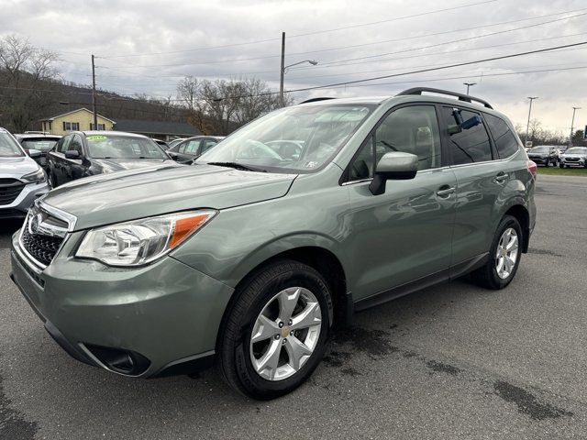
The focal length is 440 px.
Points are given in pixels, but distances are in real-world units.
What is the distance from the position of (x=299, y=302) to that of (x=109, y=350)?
1.03 m

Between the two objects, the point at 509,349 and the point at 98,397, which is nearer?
the point at 98,397

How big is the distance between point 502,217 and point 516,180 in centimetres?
44

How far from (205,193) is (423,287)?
1.93 meters

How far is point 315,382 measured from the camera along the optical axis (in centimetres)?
271

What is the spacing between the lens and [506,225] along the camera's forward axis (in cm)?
429

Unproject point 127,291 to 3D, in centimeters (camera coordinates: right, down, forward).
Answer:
(-73, 31, 196)

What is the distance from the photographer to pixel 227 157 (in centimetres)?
346

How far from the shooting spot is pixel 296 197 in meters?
2.49

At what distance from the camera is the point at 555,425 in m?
2.33

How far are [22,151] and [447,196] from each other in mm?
6904

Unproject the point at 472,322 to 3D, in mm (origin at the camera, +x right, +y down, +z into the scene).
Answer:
(1481, 845, 3676)

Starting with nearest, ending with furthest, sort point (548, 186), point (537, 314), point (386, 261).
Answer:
point (386, 261), point (537, 314), point (548, 186)

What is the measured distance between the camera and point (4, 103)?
187 ft

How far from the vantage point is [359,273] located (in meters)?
2.81

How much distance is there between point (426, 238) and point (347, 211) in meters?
0.90

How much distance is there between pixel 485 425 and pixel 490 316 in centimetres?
165

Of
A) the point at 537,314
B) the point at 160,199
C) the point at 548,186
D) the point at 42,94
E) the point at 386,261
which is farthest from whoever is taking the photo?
the point at 42,94

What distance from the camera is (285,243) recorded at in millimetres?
2344

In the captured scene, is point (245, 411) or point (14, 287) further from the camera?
point (14, 287)

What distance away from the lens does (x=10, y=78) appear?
58219mm

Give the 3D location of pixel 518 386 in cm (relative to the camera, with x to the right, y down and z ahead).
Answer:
(137, 101, 270)

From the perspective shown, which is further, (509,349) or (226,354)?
(509,349)
